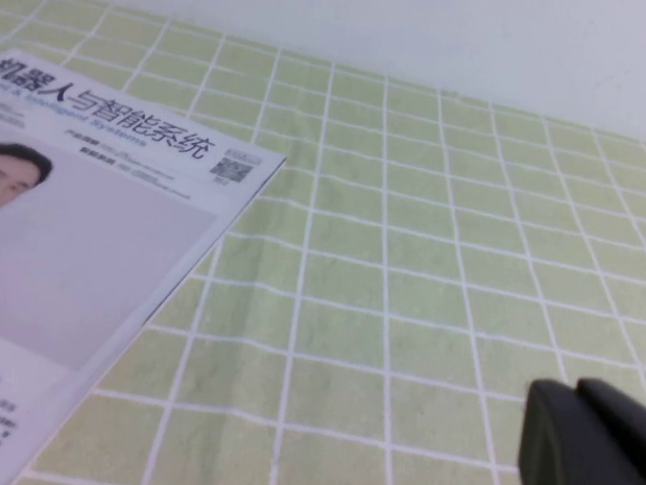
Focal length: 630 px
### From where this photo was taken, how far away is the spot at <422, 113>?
Estimated at 532 mm.

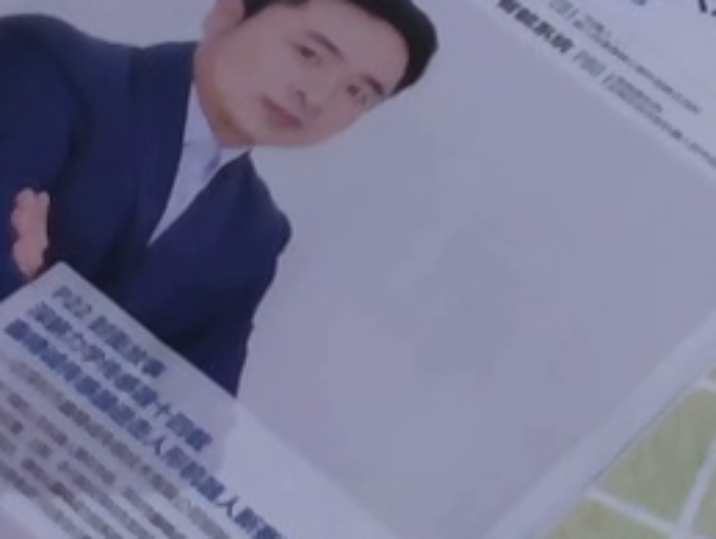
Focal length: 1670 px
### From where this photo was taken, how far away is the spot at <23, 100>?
Estimated at 396 mm.

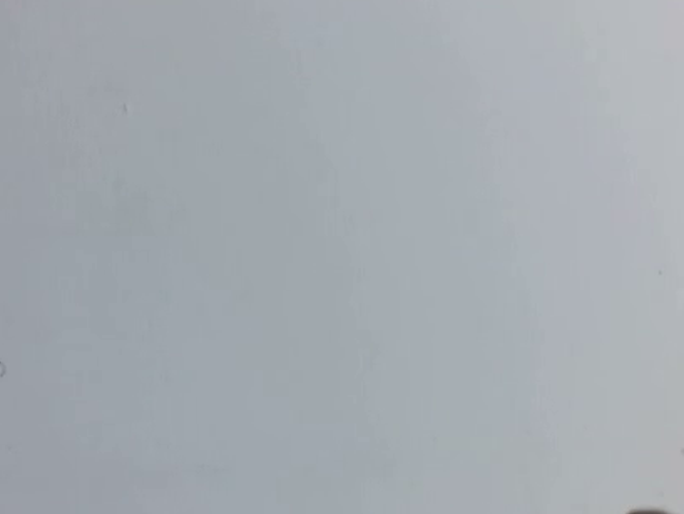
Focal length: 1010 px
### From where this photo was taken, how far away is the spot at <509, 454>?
Estimated at 585 mm.

